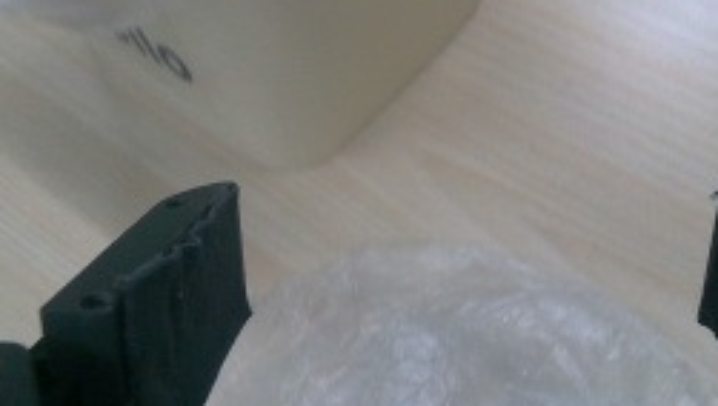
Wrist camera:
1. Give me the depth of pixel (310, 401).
Approximately 0.197 m.
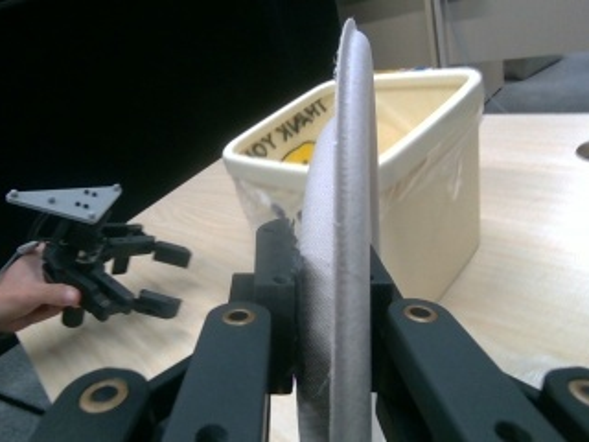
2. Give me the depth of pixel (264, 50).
Approximately 1.588 m.
